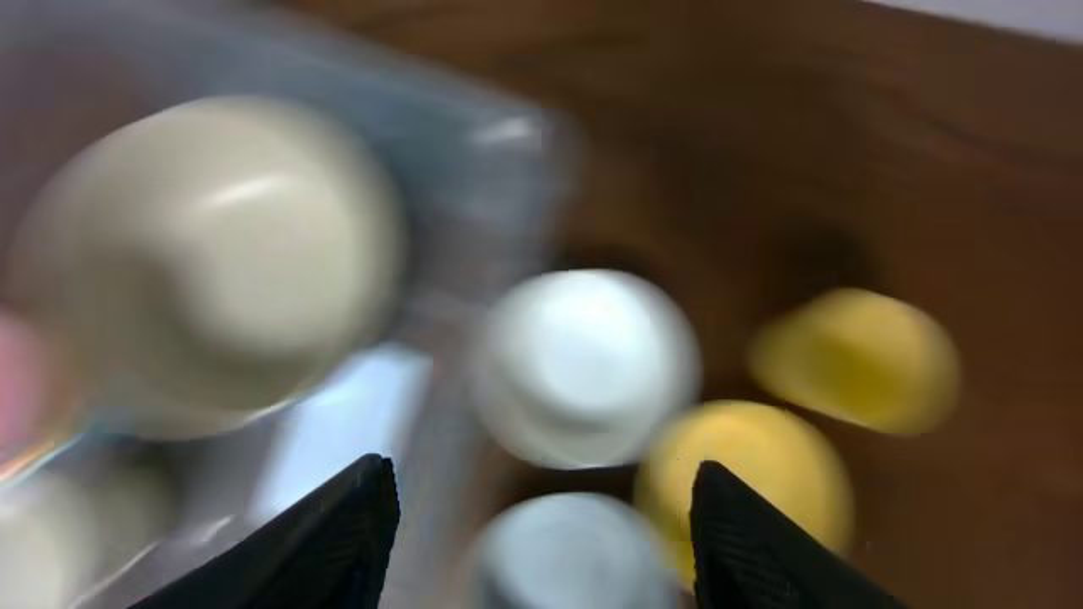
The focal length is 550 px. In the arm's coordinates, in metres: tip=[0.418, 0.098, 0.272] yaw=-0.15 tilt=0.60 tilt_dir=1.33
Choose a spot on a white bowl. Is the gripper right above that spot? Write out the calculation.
White bowl: at (582, 366)
Going straight down, the gripper lands at: (513, 423)
Offset right in the image ≈ 0.048 m
Offset up in the image ≈ 0.039 m
Image right, in the arm's axes = (cos(yaw), sin(yaw)) = (cos(-0.15), sin(-0.15)) = (0.989, -0.149)
Image up, in the arm's axes = (-sin(yaw), cos(yaw)) = (0.149, 0.989)
Move = offset right × image right + offset up × image up = 0.048 × (0.989, -0.149) + 0.039 × (0.149, 0.989) = (0.053, 0.031) m
New position = tip + move = (0.418, 0.098) + (0.053, 0.031) = (0.471, 0.129) m
Distance to move = √(0.053² + 0.031²) = 0.061 m
Lined up (within 0.02 m)? 0.061 ≥ 0.02, so no
